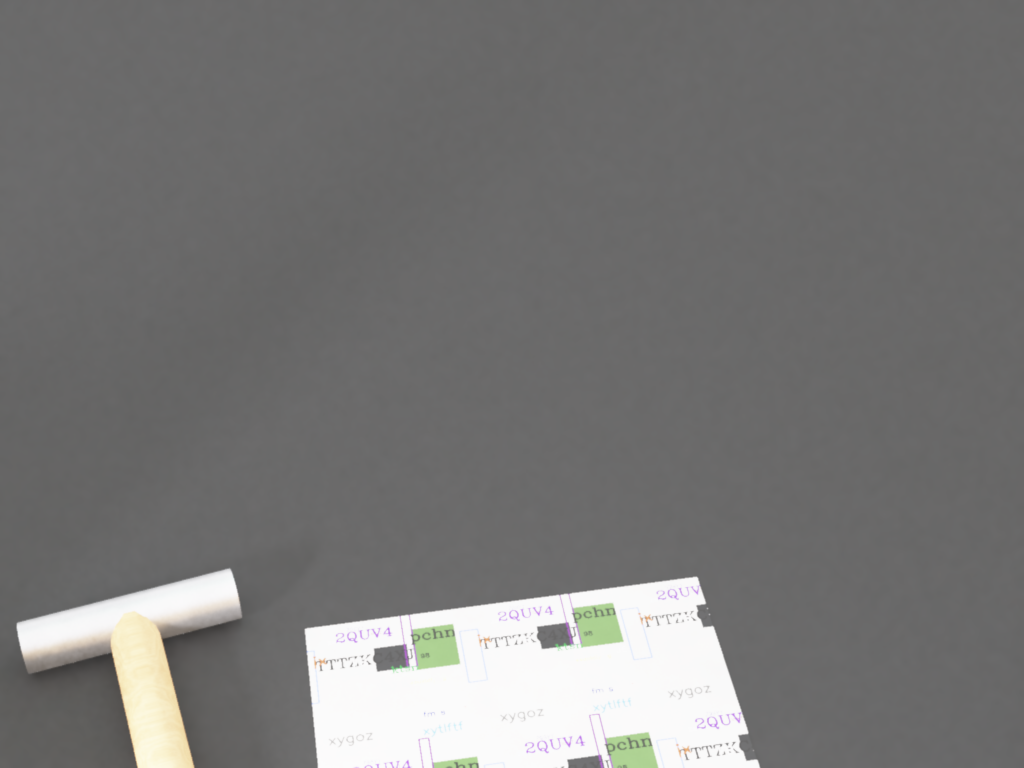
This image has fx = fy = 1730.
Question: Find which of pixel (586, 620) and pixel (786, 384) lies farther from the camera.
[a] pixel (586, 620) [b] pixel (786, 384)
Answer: b

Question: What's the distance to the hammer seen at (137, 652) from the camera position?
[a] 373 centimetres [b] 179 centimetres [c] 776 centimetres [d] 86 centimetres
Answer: d

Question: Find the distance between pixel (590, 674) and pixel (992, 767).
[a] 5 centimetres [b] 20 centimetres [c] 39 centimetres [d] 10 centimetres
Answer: b

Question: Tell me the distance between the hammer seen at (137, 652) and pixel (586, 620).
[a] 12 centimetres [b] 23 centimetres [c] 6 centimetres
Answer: b

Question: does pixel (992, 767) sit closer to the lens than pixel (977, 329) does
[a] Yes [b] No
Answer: a

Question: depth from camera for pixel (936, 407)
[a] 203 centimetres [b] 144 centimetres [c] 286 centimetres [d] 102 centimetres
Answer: d

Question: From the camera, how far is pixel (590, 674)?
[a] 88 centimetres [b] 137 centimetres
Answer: a

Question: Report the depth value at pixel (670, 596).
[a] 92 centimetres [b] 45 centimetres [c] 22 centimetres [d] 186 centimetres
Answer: a

